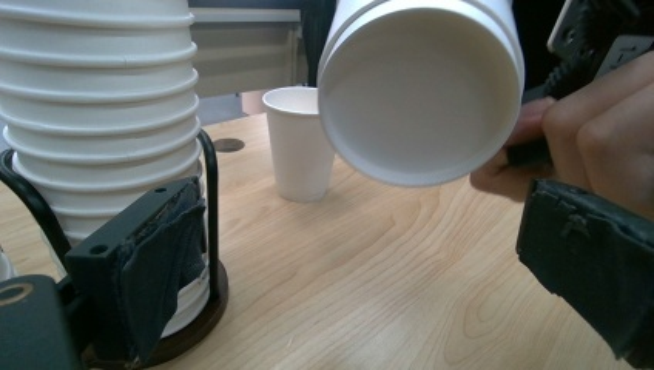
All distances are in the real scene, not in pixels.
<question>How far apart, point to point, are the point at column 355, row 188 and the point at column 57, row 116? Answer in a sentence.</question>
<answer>The real-world distance between the point at column 355, row 188 and the point at column 57, row 116 is approximately 315 mm.</answer>
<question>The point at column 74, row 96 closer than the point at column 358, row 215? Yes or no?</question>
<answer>yes</answer>
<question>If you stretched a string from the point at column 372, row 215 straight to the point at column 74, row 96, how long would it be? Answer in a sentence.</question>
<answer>As the crow flies, the point at column 372, row 215 to the point at column 74, row 96 is 289 mm.</answer>
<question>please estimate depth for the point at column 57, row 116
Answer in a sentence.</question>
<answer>The camera sees the point at column 57, row 116 at a depth of 134 mm.</answer>
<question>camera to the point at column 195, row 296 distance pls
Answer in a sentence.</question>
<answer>The point at column 195, row 296 has a depth from the camera of 221 mm.</answer>
